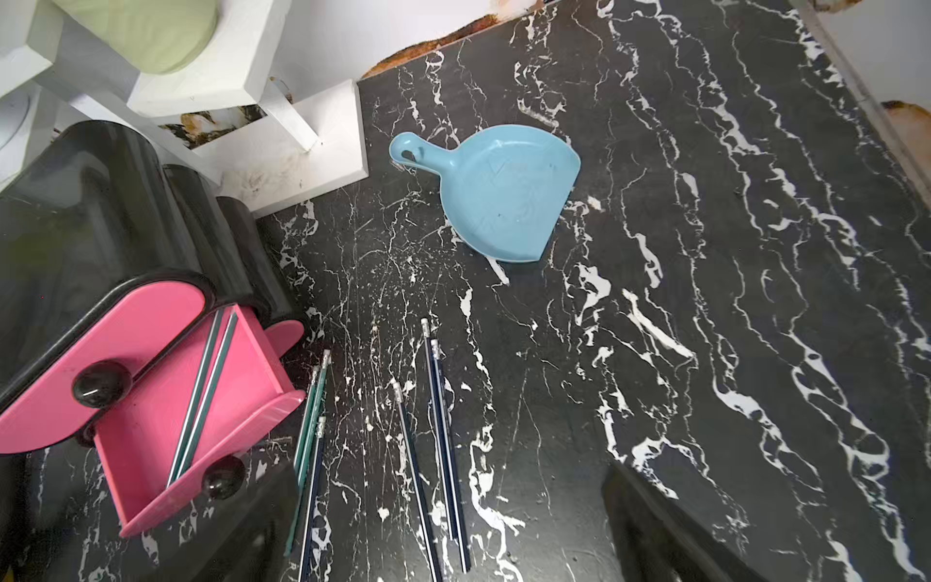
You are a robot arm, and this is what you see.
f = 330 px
Measure the sideways offset of the round black knob seen at <104, 380> from the jaws. Answer in cm. Positive means left. +25.1
How far should I advance the hand so its fingertips are level with the round black knob seen at <104, 380>, in cm? 11.9
